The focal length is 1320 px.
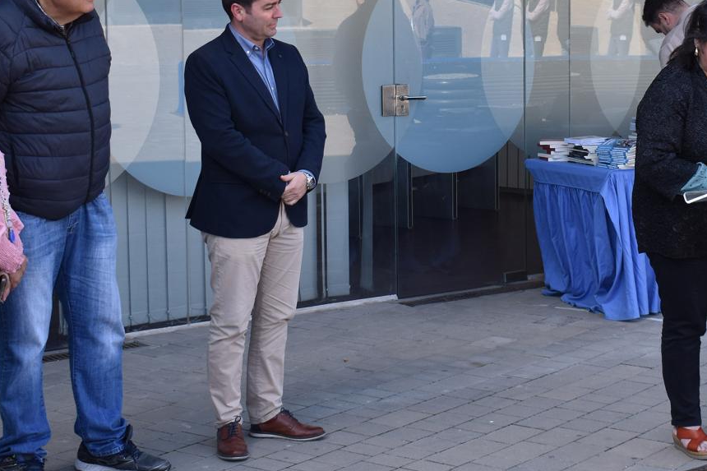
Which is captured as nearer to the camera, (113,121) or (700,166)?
(700,166)

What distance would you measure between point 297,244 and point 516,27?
3.93 metres

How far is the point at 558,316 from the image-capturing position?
8152mm

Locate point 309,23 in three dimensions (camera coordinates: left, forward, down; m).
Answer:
(0.27, 8.24, -1.32)

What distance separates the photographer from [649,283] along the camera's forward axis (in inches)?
316

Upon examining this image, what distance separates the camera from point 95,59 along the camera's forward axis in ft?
16.3

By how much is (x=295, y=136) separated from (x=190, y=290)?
2.65 meters

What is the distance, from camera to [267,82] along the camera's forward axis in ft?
18.0

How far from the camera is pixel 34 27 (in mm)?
4775

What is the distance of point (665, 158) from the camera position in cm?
509

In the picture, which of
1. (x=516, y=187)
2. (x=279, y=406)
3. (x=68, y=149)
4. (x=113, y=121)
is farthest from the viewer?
(x=516, y=187)

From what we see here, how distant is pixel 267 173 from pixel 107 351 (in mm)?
942

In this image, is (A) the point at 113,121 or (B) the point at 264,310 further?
(A) the point at 113,121

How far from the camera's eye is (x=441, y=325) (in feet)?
26.1

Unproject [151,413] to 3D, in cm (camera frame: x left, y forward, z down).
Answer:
(93, 614, 82)

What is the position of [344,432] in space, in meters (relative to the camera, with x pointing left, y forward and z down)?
(0.04, 5.80, 0.86)

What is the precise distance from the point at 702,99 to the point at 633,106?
4.48 m

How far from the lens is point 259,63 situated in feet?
18.0

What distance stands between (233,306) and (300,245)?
0.43 metres

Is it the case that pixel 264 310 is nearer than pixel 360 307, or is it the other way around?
pixel 264 310

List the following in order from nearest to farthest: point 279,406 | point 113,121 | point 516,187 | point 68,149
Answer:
point 68,149 → point 279,406 → point 113,121 → point 516,187

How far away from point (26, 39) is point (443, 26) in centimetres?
440

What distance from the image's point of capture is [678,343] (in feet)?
17.5
